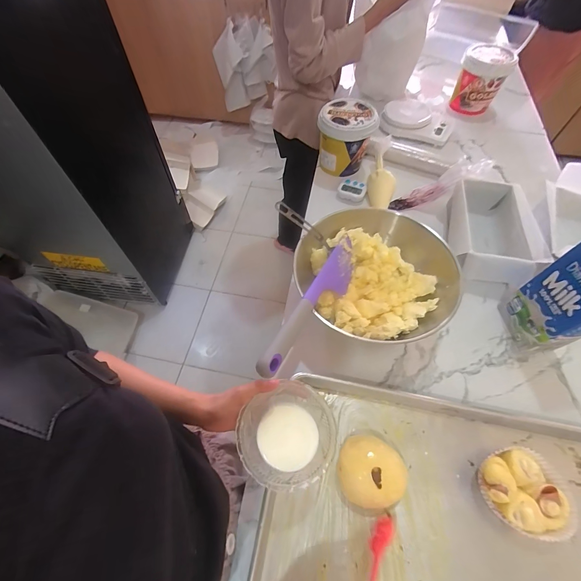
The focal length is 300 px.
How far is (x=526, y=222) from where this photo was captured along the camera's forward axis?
0.59m

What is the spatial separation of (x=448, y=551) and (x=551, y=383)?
12.10 inches

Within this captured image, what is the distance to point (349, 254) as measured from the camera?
554mm

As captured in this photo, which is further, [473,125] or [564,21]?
[564,21]

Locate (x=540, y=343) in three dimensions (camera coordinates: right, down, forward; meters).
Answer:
(0.393, 0.084, 0.496)

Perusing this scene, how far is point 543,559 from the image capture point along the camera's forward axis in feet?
1.29

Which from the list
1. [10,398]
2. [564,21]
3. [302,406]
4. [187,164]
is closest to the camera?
[10,398]

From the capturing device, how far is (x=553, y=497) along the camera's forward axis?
39.8 cm

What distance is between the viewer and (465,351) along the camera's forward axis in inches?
20.80

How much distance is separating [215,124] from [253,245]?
105.2 cm

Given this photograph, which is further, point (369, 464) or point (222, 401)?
point (369, 464)

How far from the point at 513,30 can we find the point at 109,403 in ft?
6.00

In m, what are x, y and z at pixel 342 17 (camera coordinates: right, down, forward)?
(0.120, -0.652, 0.723)

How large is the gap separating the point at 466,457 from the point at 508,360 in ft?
0.60

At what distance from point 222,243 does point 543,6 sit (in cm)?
168.0

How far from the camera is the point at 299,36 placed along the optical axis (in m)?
0.68

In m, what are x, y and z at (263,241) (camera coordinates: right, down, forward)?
(-0.156, -0.273, 1.657)

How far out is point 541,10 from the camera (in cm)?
126.2

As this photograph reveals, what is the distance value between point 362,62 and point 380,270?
63.7 cm

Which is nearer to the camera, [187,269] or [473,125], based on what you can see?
[473,125]

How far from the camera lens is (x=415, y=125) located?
0.82 m

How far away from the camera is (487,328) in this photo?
21.67 inches

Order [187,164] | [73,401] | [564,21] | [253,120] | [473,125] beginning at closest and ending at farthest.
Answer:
[73,401] < [473,125] < [564,21] < [187,164] < [253,120]
